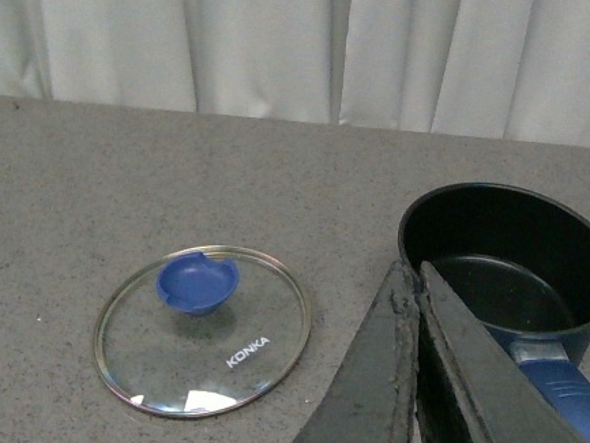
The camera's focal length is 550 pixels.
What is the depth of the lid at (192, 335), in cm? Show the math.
Real size ≈ 16.7 cm
Endpoints: (104, 380), (296, 284)
Size in pixels = √((296 - 104)² + (380 - 284)²) = 215 px
Depth = focal length × real size / size in pixels = 550 × 16.7 / 215 = 42.7 cm
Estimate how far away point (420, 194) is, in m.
0.616
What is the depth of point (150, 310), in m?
0.448
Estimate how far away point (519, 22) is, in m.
0.636
